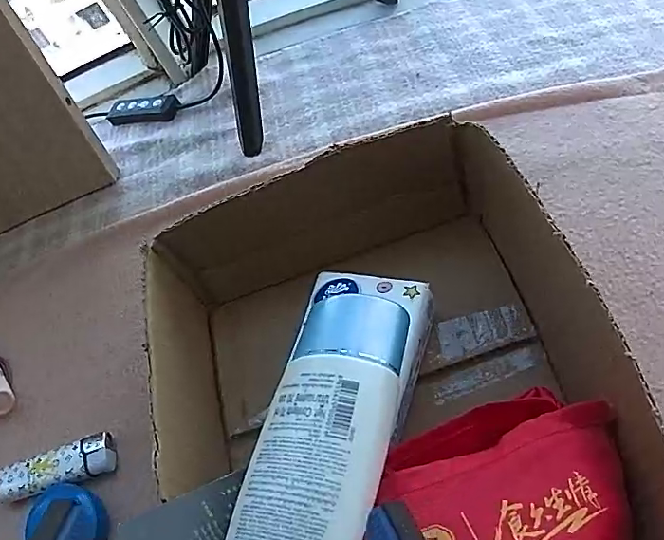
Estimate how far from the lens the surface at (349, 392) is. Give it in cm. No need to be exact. 19 cm.
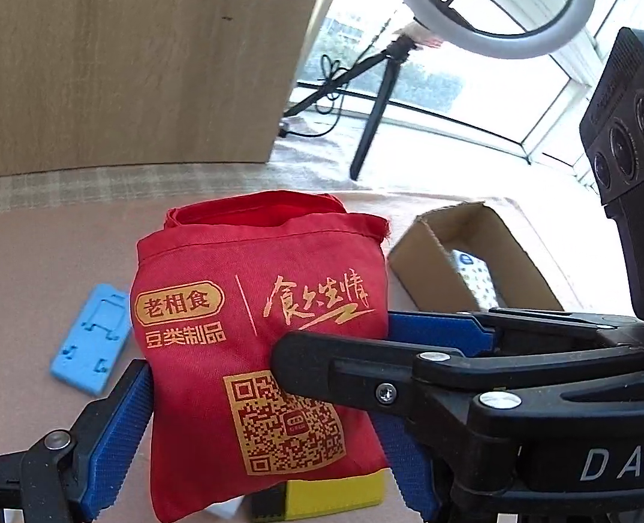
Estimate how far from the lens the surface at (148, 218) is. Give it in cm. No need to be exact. 28 cm.
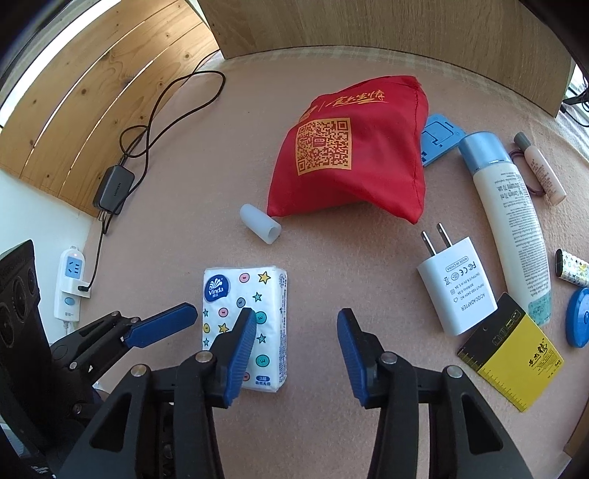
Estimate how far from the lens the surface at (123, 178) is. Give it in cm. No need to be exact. 24 cm.
